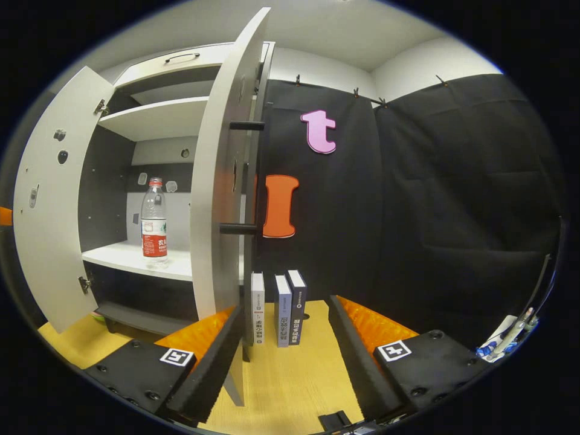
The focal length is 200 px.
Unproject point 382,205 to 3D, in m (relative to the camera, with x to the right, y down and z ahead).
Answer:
(0.469, -0.070, 0.899)

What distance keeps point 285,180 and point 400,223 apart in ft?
1.913

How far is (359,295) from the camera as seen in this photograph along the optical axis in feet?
2.892

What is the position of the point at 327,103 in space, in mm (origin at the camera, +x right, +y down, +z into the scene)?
(209, -703, 859)

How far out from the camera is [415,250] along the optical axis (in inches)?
28.91

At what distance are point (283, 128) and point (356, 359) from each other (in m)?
0.920

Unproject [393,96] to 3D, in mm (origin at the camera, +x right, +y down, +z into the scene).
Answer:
(879, -1153, 1135)

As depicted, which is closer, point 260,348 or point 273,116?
point 260,348

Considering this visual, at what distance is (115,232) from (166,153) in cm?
37.7

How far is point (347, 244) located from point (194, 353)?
86.0 centimetres

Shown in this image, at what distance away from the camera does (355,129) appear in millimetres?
878

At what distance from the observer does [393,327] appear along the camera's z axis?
0.083 m

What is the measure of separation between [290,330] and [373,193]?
2.538 ft

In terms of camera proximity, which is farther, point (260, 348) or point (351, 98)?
point (351, 98)

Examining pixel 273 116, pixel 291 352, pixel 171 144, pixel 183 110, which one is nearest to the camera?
pixel 183 110

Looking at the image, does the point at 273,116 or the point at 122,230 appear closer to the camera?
the point at 122,230

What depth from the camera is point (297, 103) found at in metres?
0.828

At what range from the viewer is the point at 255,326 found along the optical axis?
0.468m

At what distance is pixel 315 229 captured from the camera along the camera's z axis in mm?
831

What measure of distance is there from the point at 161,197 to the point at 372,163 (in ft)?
3.038

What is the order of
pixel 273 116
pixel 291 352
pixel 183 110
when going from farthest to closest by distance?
pixel 273 116
pixel 291 352
pixel 183 110

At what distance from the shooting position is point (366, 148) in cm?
88.6

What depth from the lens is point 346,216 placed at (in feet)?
2.821
